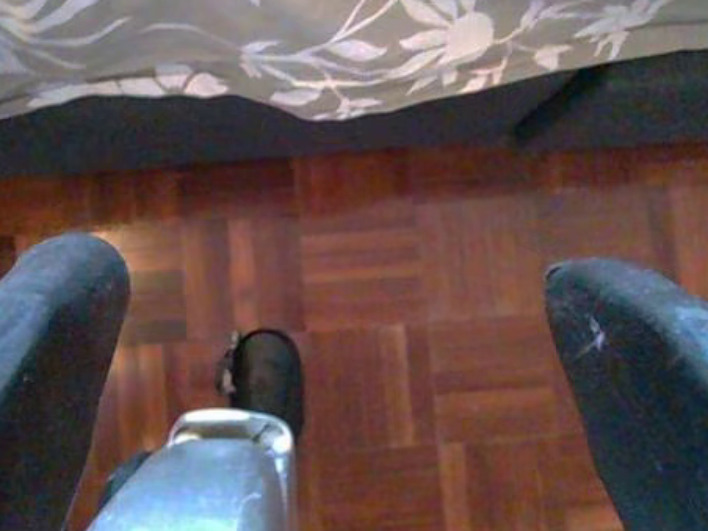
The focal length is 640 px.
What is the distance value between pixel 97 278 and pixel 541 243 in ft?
2.26

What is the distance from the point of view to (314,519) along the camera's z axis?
2.282ft

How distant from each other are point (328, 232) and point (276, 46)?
366 millimetres

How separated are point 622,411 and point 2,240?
731 mm

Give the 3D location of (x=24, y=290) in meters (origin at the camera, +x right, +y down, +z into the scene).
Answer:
(-0.039, 0.003, 0.071)

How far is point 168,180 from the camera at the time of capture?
690 millimetres

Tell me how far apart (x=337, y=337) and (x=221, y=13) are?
44.9 cm

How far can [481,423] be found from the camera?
0.72 meters

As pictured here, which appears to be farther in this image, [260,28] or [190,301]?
[190,301]

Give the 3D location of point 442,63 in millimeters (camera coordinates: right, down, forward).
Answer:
(56, -129, 398)

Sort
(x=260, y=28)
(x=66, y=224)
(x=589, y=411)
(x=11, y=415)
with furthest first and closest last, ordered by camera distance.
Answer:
(x=66, y=224) > (x=260, y=28) > (x=589, y=411) > (x=11, y=415)

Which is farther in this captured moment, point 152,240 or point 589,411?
point 152,240

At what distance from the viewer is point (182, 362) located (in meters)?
0.68

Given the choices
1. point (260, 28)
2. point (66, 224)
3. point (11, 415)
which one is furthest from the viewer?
point (66, 224)

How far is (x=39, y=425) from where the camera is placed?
6.7 cm

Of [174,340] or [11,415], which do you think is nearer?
[11,415]

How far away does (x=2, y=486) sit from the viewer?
6.0 centimetres

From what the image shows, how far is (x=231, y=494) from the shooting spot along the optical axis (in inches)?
8.87

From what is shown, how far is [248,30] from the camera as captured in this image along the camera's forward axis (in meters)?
0.34

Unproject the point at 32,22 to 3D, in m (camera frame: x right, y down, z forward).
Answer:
(-0.169, -0.127, 0.310)

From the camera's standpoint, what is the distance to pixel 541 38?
39.5cm

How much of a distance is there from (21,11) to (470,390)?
1.899 feet

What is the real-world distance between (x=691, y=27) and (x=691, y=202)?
377 millimetres
